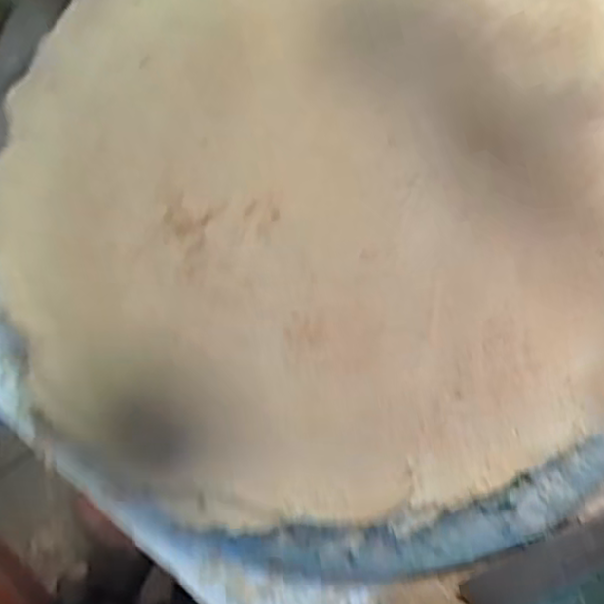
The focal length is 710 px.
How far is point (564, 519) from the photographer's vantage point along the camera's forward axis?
1.727 feet

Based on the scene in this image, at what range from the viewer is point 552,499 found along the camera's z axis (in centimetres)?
52.9

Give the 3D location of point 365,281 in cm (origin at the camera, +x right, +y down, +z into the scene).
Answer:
(5.9, -1.6, 63.4)

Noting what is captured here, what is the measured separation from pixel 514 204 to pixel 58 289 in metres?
0.40

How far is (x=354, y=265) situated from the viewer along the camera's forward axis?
2.094 feet

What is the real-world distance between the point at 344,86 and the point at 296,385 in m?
0.29

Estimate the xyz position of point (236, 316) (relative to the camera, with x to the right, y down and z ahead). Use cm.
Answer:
(-5.1, 1.5, 64.2)

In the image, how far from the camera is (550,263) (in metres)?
0.60

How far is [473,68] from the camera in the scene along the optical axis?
68.1 centimetres

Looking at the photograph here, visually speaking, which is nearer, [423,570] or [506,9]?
[423,570]

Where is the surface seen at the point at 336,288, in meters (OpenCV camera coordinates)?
(0.034, -0.009, 0.635)

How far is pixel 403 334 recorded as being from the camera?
1.987 ft

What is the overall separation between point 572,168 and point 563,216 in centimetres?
4.9

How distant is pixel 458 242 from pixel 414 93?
6.06 inches

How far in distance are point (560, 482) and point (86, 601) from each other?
1.01m

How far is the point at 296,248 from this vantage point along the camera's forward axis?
65.1 centimetres

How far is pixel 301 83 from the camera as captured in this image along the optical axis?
2.370 ft

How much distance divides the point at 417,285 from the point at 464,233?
64 mm

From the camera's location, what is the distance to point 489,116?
66.4 cm
